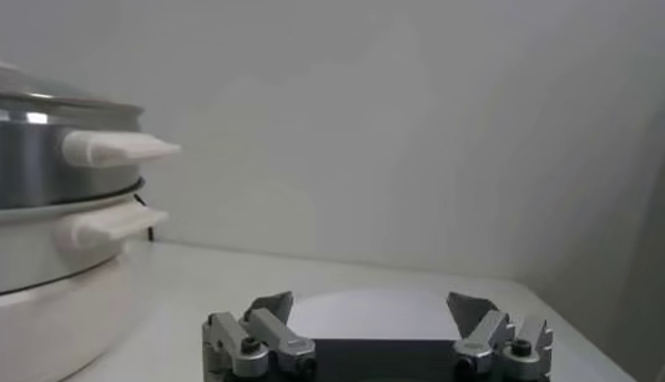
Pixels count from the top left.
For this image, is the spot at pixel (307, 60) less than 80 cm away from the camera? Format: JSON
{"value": true}
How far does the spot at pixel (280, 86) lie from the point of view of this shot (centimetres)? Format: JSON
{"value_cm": 64.9}
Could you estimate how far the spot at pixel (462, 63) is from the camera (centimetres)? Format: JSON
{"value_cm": 62.8}
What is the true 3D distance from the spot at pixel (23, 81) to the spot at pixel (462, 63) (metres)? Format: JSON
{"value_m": 0.547}
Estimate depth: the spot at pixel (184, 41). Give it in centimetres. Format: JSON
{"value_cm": 64.9}
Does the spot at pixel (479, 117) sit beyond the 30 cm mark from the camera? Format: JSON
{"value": true}
